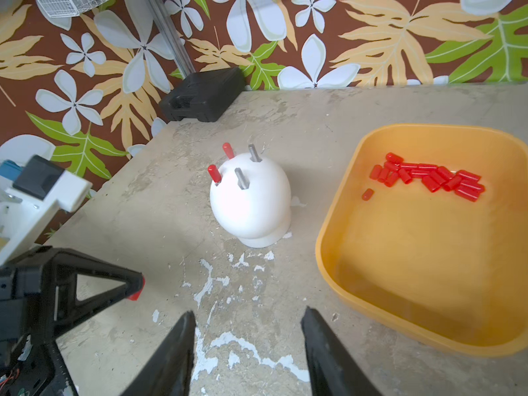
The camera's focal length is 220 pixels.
Horizontally, the yellow tray at (327, 240) is offset from the gripper to the right.
The white dome at (250, 202) is located 184 millimeters from the end effector's fingertips.
The axial distance from the jaws to the yellow tray at (327, 240) is 147 millimeters.
